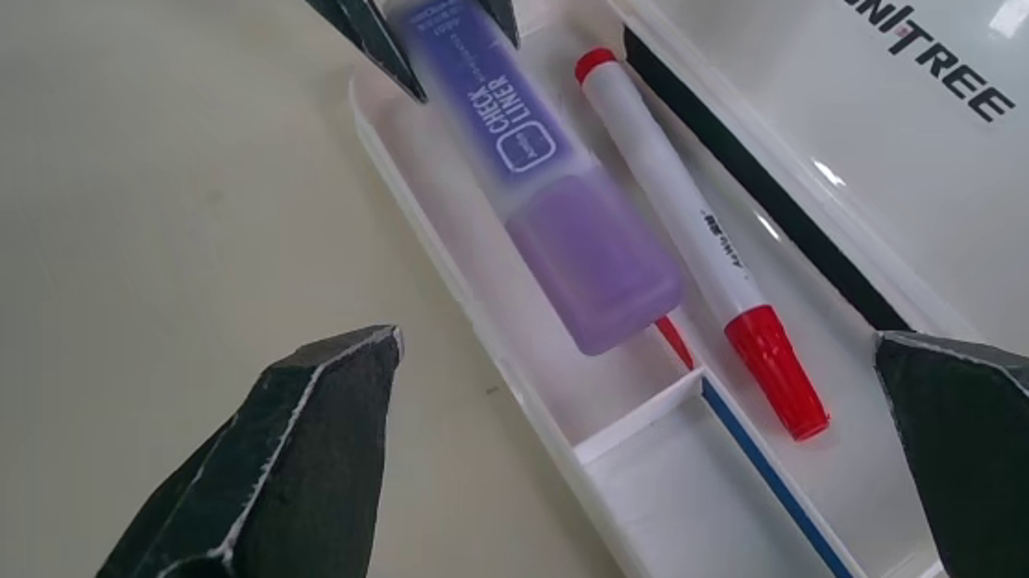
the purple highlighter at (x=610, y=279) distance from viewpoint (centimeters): 15.9
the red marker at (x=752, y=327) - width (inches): 0.5
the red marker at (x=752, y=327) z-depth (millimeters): 183
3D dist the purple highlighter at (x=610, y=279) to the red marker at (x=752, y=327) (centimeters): 4.6
